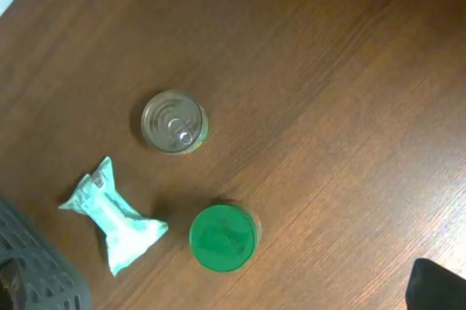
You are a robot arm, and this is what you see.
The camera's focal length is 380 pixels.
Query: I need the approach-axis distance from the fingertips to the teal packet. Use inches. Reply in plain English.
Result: I'd say 11.0 inches.
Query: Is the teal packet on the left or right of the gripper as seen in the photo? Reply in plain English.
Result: Should be left.
